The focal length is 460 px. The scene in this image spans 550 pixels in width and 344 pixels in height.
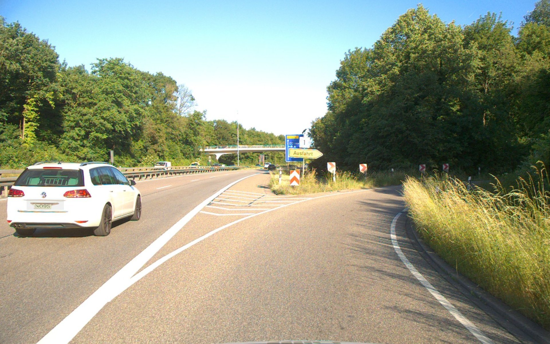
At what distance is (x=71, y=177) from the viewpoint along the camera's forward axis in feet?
26.6

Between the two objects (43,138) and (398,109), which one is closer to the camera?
(398,109)

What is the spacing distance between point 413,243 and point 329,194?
14402 mm

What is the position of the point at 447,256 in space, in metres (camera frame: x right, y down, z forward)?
(2.93, 1.44, 8.06)

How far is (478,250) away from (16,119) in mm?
71727

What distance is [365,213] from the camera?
16.2 meters

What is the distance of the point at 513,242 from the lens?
205 inches

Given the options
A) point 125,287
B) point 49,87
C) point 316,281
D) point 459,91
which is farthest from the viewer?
point 49,87

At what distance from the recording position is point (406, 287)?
637cm

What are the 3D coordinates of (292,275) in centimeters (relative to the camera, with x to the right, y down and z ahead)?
(19, 147, 668)

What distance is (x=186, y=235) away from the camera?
9860mm

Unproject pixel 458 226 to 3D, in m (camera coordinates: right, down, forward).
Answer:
(2.78, 0.85, 7.17)

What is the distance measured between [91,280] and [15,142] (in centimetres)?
6242

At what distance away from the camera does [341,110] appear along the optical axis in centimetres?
7249

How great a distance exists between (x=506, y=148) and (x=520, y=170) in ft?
117

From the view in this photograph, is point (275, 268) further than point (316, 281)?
Yes

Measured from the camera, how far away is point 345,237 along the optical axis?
34.7 ft

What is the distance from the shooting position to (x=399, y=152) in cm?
4777

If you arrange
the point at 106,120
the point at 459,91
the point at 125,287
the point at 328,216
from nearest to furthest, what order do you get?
the point at 125,287, the point at 328,216, the point at 459,91, the point at 106,120

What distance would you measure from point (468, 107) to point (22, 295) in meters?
47.9

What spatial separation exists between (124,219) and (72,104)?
225ft

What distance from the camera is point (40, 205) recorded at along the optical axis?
286 inches

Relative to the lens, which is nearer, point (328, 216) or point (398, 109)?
point (328, 216)
